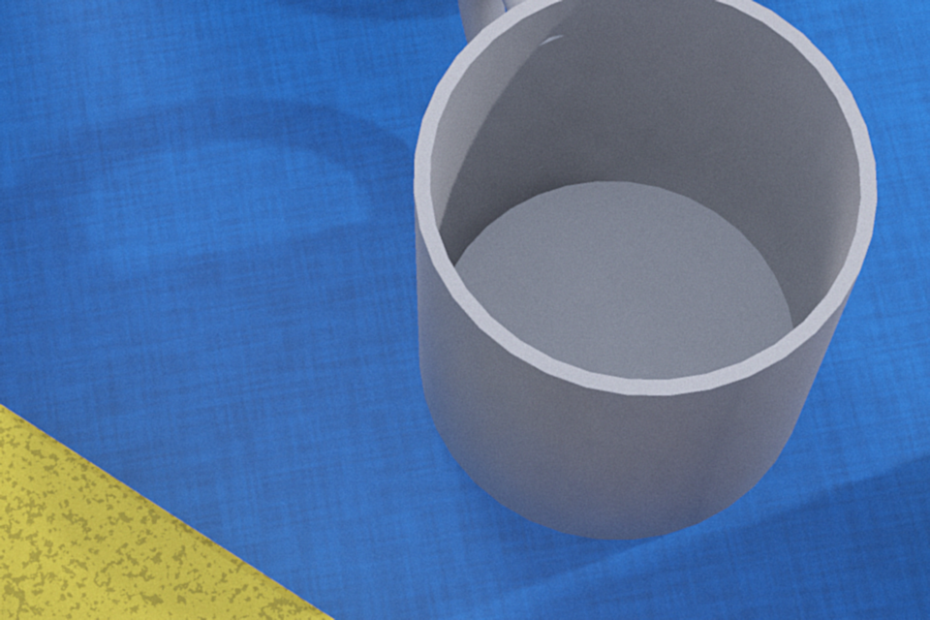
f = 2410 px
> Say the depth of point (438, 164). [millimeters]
477 mm
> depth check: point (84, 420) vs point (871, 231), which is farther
Point (84, 420)
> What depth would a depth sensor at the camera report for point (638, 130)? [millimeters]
531 mm
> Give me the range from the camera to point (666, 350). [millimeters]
541 mm
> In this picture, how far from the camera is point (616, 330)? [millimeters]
543 mm
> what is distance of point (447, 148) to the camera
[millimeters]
481 mm
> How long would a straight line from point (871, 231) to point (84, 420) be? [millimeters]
187 mm
